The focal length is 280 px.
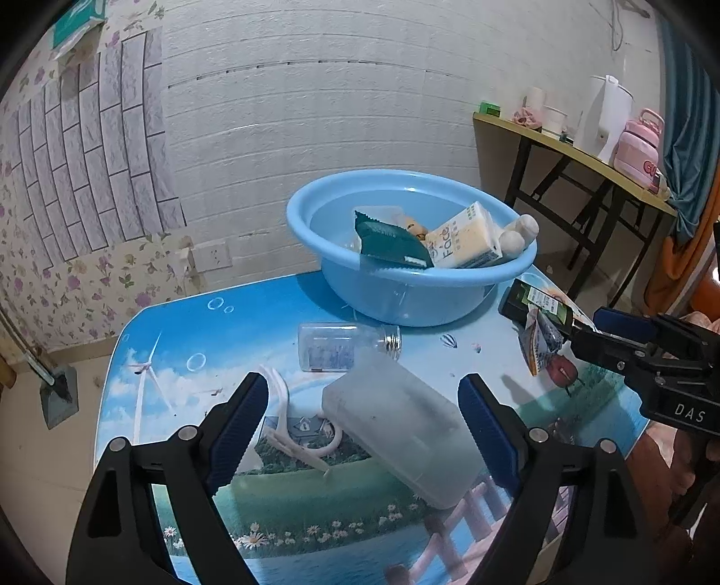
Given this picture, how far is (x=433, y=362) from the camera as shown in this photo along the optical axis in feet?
0.775

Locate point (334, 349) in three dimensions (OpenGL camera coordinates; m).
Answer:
(-0.021, -0.038, -0.211)

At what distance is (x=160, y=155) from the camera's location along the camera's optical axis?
0.488 metres

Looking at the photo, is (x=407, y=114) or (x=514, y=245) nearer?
(x=514, y=245)

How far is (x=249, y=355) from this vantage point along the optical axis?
0.234 meters

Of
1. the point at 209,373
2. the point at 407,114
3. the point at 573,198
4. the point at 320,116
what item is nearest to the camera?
the point at 209,373

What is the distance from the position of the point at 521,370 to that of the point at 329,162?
0.679 metres

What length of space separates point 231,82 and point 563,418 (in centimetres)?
83.2

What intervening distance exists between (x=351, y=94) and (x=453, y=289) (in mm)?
639

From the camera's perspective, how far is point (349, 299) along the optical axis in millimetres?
254

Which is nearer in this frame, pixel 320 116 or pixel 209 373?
pixel 209 373

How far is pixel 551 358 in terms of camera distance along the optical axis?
22.4 cm

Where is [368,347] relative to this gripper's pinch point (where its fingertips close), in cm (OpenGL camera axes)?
(0.6, -0.1, -8.3)

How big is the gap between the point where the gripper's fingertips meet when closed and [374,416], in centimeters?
4.9

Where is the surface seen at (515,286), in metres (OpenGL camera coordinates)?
(0.180, 0.017, -0.287)

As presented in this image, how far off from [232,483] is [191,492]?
5.53 inches

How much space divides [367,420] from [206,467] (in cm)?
11.5

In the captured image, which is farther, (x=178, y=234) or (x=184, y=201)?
(x=178, y=234)

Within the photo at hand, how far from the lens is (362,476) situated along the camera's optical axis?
160 millimetres

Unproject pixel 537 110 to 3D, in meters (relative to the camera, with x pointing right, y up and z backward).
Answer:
(0.533, 0.577, -0.561)

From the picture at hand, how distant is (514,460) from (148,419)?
26.0cm

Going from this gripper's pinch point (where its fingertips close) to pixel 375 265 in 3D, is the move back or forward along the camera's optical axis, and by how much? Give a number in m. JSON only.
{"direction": "forward", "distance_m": 0.047}

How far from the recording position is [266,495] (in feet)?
0.472

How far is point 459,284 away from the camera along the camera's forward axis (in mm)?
175

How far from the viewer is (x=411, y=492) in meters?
0.151

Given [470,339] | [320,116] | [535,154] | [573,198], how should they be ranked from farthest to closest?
[573,198] > [535,154] > [320,116] > [470,339]

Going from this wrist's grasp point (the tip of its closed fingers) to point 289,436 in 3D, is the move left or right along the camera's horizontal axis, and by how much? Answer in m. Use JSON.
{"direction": "left", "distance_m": 0.049}
